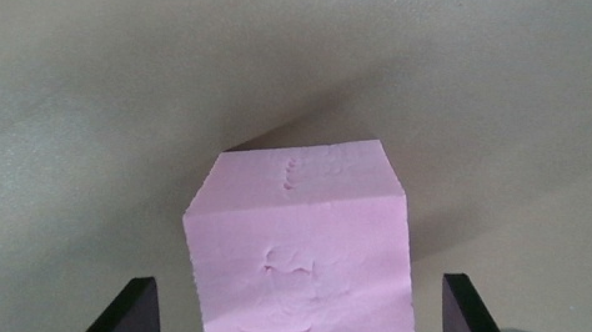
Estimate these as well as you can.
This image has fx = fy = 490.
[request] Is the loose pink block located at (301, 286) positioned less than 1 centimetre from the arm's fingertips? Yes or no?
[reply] No.
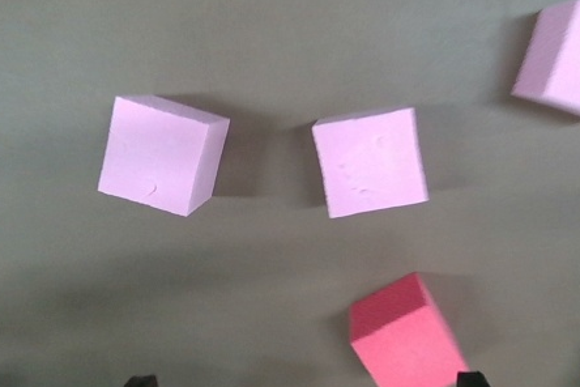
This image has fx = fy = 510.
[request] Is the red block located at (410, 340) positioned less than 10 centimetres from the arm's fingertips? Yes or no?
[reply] No.
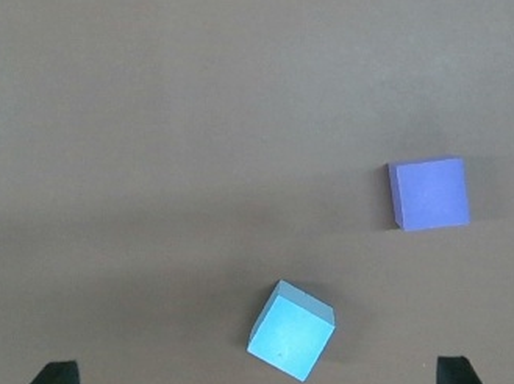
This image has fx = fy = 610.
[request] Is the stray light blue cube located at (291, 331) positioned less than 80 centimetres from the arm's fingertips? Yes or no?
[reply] Yes.
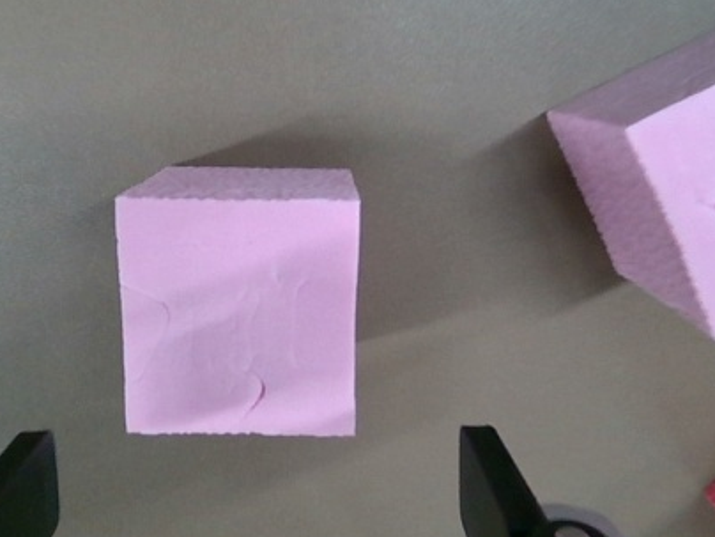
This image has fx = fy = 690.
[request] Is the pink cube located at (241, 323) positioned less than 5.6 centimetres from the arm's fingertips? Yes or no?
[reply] Yes.
